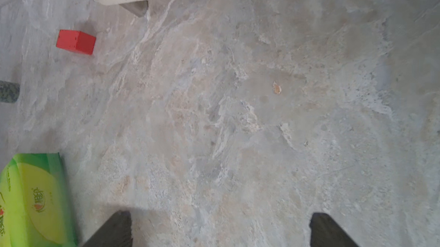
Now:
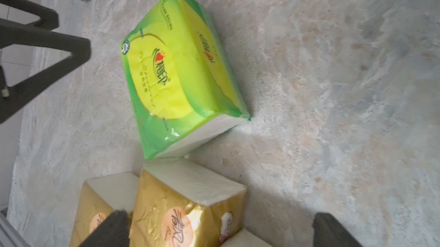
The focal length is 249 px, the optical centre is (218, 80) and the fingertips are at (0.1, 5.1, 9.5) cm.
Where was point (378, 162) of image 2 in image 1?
[229, 216]
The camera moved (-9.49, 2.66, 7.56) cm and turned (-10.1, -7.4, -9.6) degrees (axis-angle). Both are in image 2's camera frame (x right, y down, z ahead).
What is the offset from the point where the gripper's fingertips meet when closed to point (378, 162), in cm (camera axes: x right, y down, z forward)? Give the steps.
Match in image 1: (229, 216)
Lens distortion: small
With the camera's turn undone = (229, 216) rotated by (10.1, 7.4, 9.6) degrees = (242, 167)
Parallax in x = 242 - 378 = -136 px
Pixels from centre = 242 - 218 = 24 px
Depth = (focal length * move right - pixels from centre * move ahead) / parallax = (249 * (-9.49) - 24 * 7.56) / (-136) = (-2363.01 - 181.44) / (-136) = -2544.45 / (-136) = 18.7 cm
Right of the camera: about 12.1 cm
Down from the camera: about 5.7 cm
Offset = (right, down, depth) - fingertips = (12.1, 5.7, 18.7) - (0.1, 5.1, 9.5) = (12.0, 0.6, 9.2) cm
Would closing now pinch that exact spot? no
